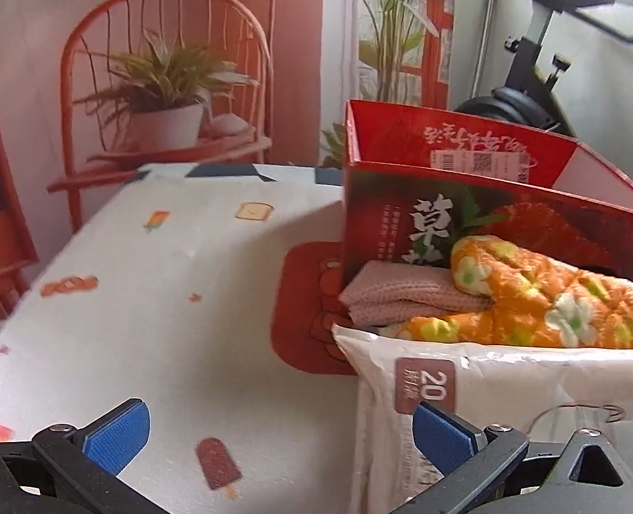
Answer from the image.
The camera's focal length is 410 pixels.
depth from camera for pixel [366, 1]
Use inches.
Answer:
30.9
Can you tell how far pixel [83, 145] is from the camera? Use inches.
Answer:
26.3
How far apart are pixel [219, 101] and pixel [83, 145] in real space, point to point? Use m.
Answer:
0.277
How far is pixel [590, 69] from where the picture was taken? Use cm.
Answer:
104.7
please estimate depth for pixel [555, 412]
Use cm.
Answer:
17.5
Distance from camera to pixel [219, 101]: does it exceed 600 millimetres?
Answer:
Yes.
